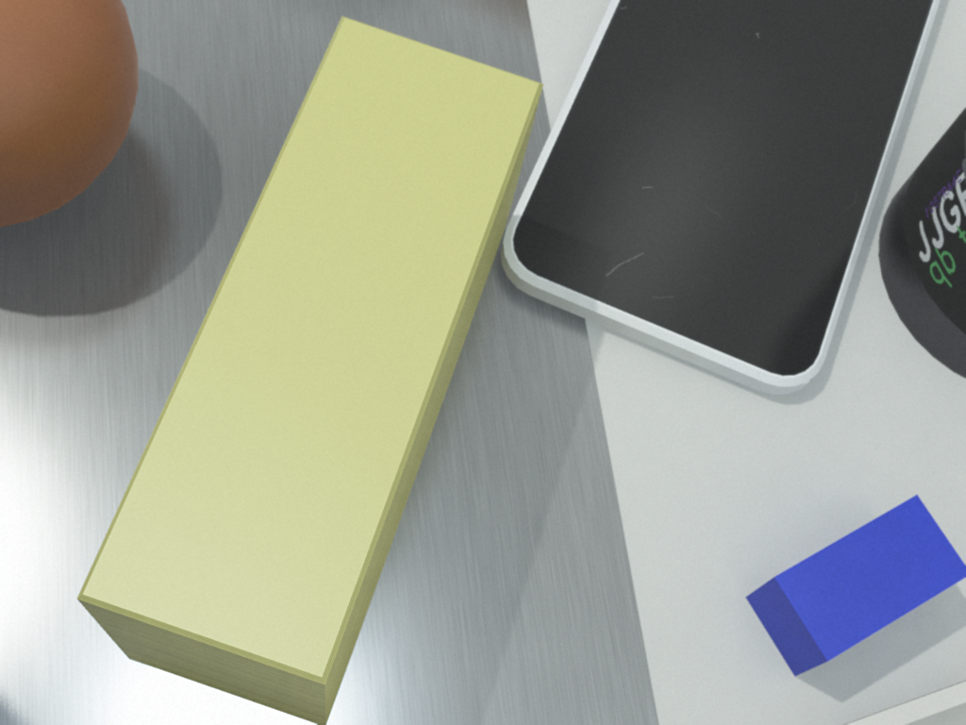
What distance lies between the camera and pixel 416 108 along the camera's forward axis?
0.240m

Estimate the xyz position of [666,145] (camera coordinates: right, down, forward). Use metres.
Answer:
(0.044, -0.051, 0.303)

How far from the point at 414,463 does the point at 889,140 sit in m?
0.149

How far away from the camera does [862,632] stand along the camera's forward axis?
9.94 inches

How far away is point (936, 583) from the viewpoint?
258 millimetres

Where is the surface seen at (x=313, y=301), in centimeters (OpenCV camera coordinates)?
(-2.9, -1.1, 22.3)

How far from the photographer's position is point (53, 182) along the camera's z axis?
254 millimetres

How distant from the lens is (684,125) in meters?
0.306

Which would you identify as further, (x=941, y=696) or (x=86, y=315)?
(x=86, y=315)

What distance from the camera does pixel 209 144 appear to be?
0.981 feet

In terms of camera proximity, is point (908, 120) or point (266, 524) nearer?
point (266, 524)

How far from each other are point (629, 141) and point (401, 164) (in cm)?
8.5

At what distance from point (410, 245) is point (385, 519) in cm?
5.0

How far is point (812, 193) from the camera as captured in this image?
0.303 m

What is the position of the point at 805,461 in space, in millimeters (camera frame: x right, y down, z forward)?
(72, 22, 286)

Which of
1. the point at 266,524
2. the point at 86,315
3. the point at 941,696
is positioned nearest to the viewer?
the point at 266,524

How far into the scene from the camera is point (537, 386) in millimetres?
285

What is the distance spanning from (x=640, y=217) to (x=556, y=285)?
2.7cm

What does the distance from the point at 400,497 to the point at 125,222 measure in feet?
0.334

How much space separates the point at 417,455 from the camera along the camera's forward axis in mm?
247

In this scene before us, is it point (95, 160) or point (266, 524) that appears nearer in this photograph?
point (266, 524)

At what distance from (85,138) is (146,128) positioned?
0.048 m

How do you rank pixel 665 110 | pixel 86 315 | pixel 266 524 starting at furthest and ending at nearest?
pixel 665 110, pixel 86 315, pixel 266 524
